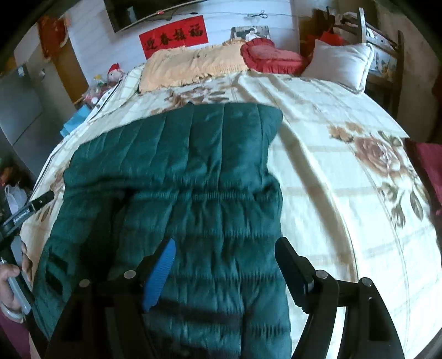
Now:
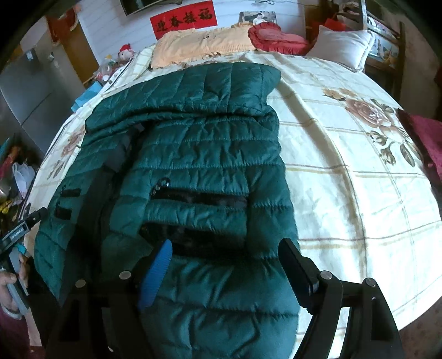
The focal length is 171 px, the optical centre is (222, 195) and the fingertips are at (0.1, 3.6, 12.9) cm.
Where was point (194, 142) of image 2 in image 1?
[179, 235]
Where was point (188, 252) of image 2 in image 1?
out of view
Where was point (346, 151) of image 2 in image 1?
[356, 225]
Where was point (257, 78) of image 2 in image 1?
[255, 134]
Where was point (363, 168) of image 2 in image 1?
[371, 244]
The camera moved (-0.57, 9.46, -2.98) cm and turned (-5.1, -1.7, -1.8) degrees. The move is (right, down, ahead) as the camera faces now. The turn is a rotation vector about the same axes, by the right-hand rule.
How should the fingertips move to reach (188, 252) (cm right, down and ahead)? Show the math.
In image 1: out of view, so can't triangulate
Depth by eye ~ 14.2 cm
Right of the camera ~ -2.9 cm
Down from the camera ~ 5.0 cm
From the fingertips = (right, down, depth) - fingertips = (-2.9, 5.0, 14.2) - (0.1, 3.6, 12.9) = (-3.0, 1.4, 1.3) cm
Between the fingers? maybe
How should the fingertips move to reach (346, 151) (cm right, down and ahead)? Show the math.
In image 1: (356, 225)
Lens distortion: too large to triangulate
Depth by eye ~ 19.7 cm
Right of the camera ~ 18.4 cm
Down from the camera ~ -6.5 cm
From the fingertips = (right, down, depth) - fingertips = (18.4, -6.5, 19.7) - (0.1, 3.6, 12.9) = (18.3, -10.1, 6.8) cm
Between the fingers? no
